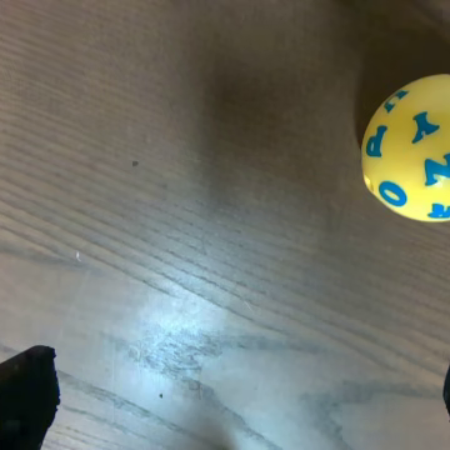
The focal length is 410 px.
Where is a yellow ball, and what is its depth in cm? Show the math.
Position in the image: (440, 141)
Edges: (440, 75), (440, 220)
Apparent size = 220 - 75 = 145 px
Real size ≈ 6.2 cm
Distance = focal length · real size / apparent size = 410 · 6.2 / 145 = 17.5 cm
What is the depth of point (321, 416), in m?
0.24
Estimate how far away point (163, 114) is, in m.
0.22
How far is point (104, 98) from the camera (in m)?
0.22
